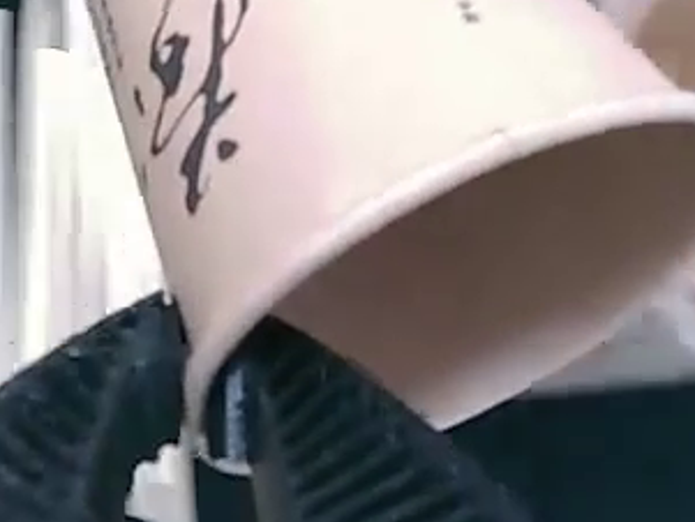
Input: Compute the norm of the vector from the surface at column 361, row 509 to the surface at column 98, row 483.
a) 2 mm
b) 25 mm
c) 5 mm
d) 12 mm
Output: b
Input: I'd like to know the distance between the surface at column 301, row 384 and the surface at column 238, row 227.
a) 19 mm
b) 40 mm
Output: a
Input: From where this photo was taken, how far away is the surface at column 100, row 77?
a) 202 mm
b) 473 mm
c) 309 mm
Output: c
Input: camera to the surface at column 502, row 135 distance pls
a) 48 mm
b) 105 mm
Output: b
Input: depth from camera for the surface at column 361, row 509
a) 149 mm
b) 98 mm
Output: b
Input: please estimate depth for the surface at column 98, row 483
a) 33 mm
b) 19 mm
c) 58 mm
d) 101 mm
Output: d
